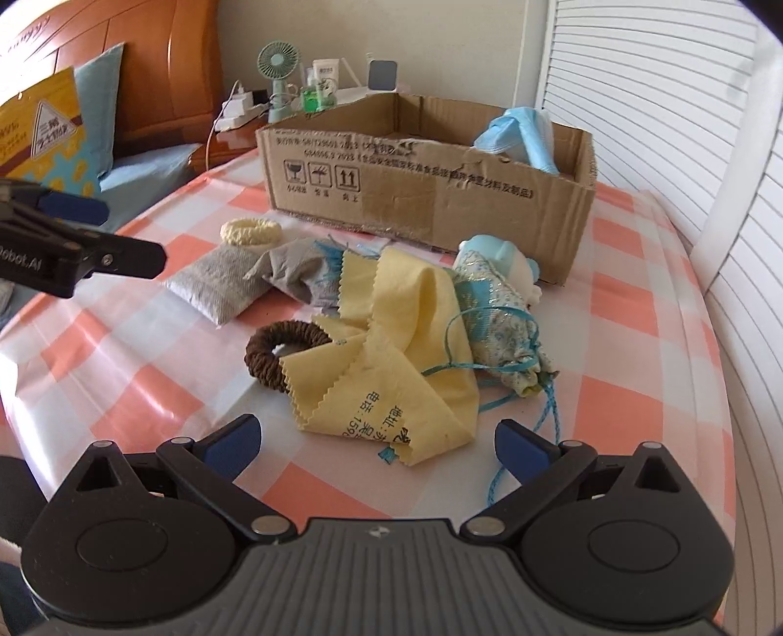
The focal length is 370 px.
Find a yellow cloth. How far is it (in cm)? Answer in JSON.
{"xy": [391, 371], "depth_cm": 15.5}
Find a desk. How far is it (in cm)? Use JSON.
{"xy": [146, 391], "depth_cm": 17.2}
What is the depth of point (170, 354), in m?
0.191
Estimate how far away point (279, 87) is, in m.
0.700
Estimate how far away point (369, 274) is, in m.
0.195
